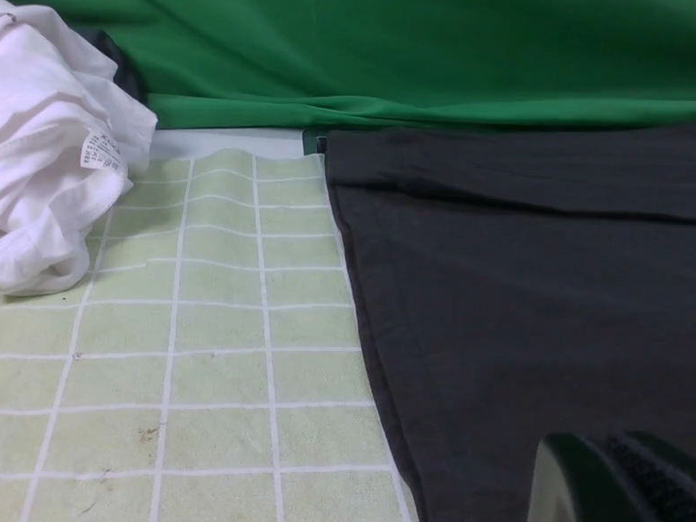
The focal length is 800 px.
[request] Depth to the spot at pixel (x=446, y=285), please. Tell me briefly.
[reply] About 17.6 inches from the camera.
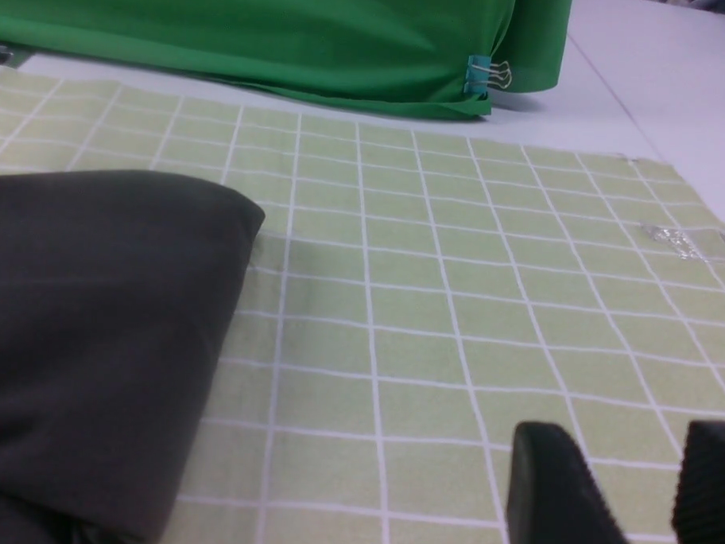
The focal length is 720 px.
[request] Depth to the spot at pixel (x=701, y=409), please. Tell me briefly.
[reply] About 14.7 inches from the camera.
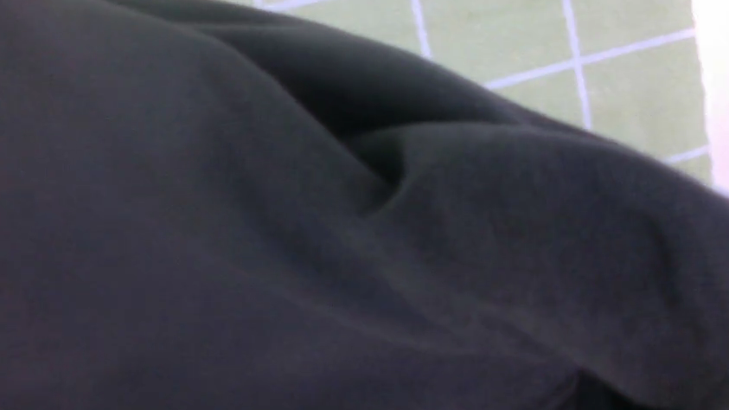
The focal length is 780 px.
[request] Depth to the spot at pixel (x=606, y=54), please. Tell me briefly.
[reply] About 10.1 inches from the camera.
